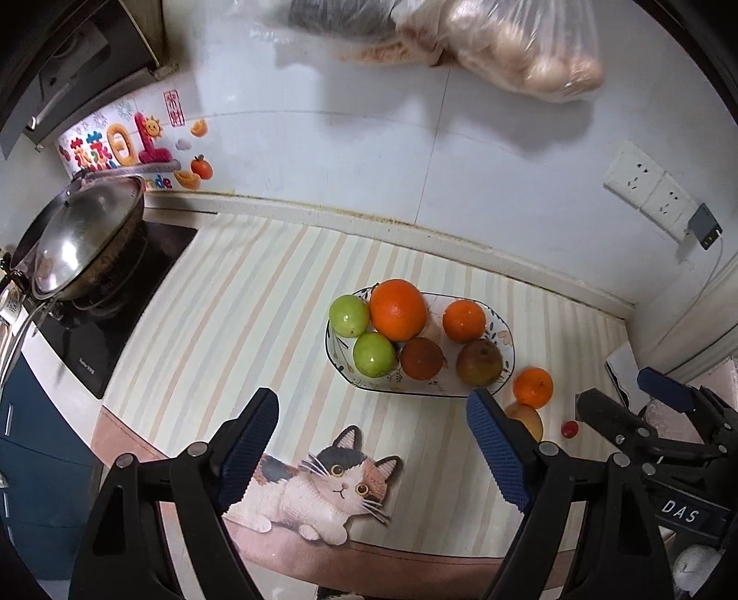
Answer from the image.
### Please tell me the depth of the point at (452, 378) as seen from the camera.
That's 0.381 m.

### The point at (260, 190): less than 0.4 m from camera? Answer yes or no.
No.

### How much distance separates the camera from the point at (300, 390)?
Somewhere near 0.368 m.

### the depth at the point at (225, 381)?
It's 0.362 m away.

